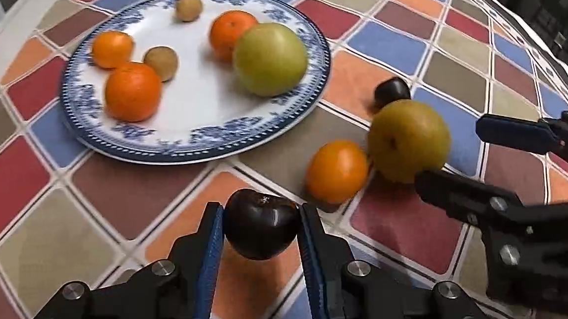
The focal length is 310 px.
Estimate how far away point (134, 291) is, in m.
0.063
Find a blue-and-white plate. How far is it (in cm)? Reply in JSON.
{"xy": [207, 118], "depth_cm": 19.3}
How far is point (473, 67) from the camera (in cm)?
25.3
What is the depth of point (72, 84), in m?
0.201
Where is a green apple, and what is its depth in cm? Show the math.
Position in the image: (270, 58)
Endpoints: (249, 29), (290, 89)
Size in the image = √((290 − 249)² + (89 − 29)²) = 73 px
True size ≈ 4.6 cm
Depth = focal length × true size ÷ size in the image = 310 × 4.6 ÷ 73 = 19.5 cm
